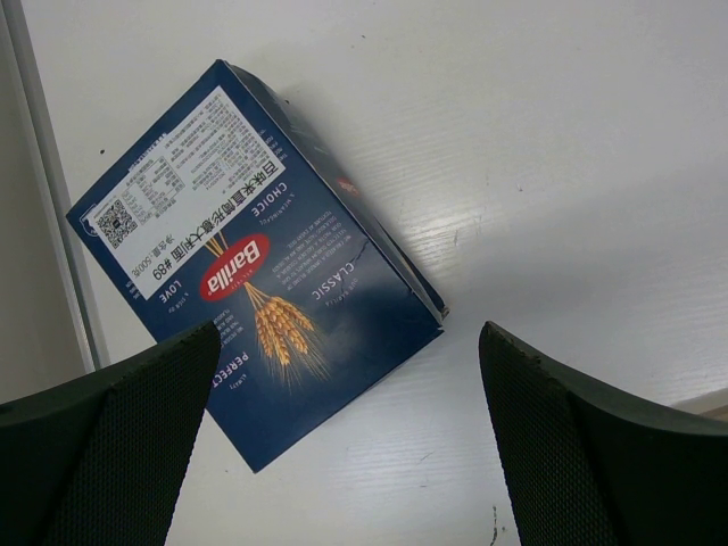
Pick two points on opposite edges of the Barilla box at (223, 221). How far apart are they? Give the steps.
Real size ≈ 19.2 cm
Endpoints: (151, 126), (356, 396)
Size in the image = sqrt((356 - 151)^2 + (396 - 126)^2) = 339 px
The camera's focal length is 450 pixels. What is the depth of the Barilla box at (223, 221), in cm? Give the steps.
Depth = focal length * real size / size in the image = 450 * 19.2 / 339 = 25.5 cm
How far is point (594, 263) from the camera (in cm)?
27.5
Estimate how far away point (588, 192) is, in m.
0.27
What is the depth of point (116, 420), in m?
0.09
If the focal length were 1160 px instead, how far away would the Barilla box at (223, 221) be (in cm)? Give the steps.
Depth = focal length * real size / size in the image = 1160 * 19.2 / 339 = 65.7 cm
